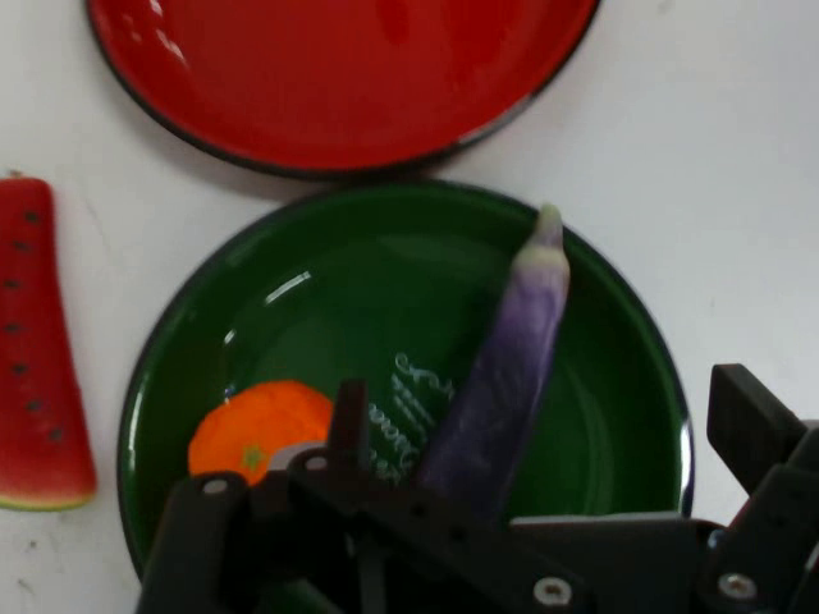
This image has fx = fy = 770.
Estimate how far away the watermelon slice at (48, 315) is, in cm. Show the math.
True size ≈ 14.2 cm
Endpoints: (48, 186), (48, 509)
Size in pixels = 509 − 186 = 323 px
Depth = focal length × true size / size in pixels = 770 × 14.2 / 323 = 33.9 cm
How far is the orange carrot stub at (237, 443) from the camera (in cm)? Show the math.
True size ≈ 5.5 cm
Endpoints: (190, 472), (322, 393)
Size in pixels = √((322 − 190)² + (472 − 393)²) = 154 px
Depth = focal length × true size / size in pixels = 770 × 5.5 / 154 = 27.5 cm
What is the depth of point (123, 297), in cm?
34.3
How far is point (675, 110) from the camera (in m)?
0.355
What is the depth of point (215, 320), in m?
0.328
